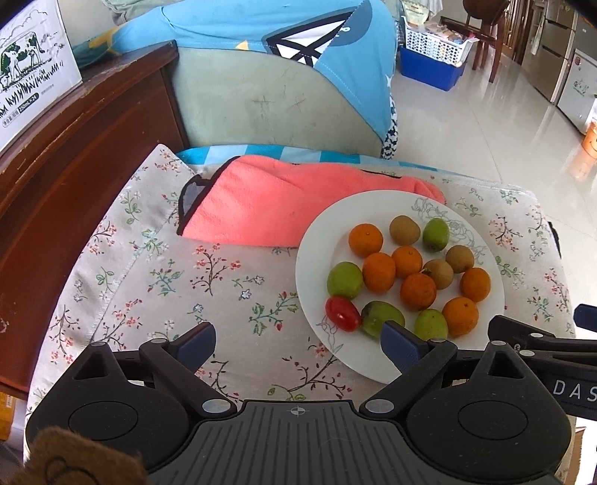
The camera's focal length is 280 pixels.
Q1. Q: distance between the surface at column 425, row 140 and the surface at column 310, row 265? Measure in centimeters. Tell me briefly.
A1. I'd say 98.9 cm.

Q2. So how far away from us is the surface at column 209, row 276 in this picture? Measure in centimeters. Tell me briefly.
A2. Depth: 26.0 cm.

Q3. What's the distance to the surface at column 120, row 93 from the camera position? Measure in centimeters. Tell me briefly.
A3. Its depth is about 23.1 cm.

